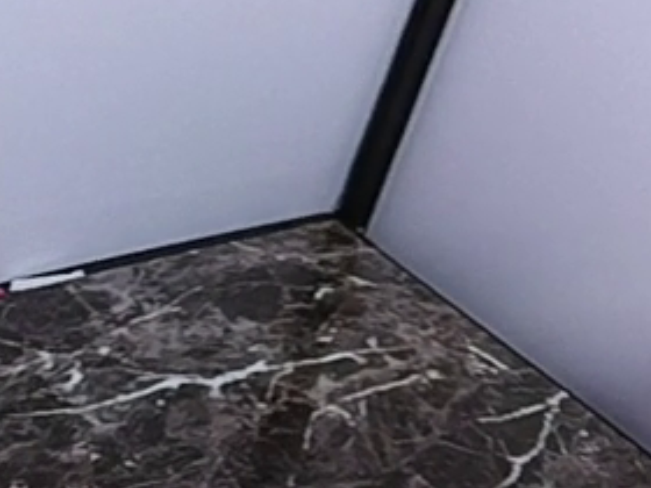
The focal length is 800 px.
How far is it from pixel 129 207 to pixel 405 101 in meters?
0.322

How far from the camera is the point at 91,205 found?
63.2 cm

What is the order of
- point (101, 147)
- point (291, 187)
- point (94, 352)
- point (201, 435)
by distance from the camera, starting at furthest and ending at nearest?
1. point (291, 187)
2. point (101, 147)
3. point (94, 352)
4. point (201, 435)

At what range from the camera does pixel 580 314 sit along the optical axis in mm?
736

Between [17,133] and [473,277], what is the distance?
0.479m

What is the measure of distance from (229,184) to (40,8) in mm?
278

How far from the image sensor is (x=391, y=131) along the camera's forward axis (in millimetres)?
843

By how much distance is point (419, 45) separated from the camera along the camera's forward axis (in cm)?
79.8

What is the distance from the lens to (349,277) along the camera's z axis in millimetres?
730

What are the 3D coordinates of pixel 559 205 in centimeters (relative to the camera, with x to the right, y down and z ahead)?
(22.2, -3.8, 73.8)

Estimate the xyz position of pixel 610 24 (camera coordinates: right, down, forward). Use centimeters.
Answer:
(25.3, -20.2, 67.2)

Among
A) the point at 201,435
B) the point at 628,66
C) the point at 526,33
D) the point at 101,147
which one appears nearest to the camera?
the point at 201,435

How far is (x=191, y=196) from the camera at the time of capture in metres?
0.712

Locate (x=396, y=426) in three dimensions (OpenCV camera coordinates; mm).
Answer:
(51, 131, 563)

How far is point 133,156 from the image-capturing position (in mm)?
637

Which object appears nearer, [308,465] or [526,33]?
[308,465]

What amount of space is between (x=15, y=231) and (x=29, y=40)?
0.498 ft

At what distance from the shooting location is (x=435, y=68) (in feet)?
2.669

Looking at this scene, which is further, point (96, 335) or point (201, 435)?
point (96, 335)

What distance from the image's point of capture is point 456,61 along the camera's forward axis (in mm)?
796

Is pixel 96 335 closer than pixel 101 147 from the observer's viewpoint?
Yes

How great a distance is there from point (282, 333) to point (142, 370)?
0.425ft

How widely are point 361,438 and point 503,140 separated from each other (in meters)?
0.361
